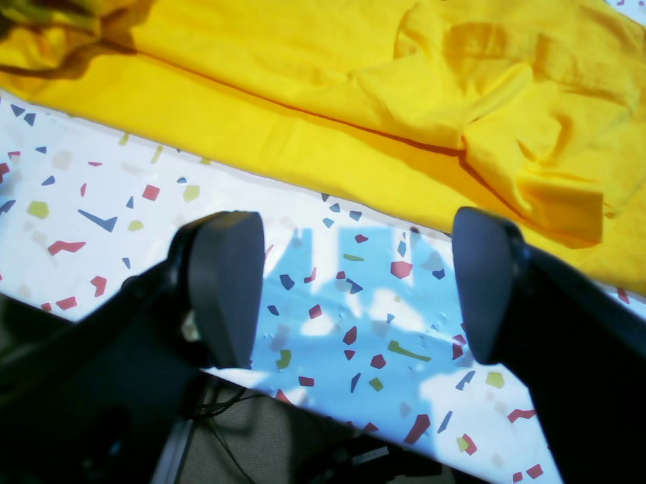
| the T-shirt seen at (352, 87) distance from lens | 0.23 m |
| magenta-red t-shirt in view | No |
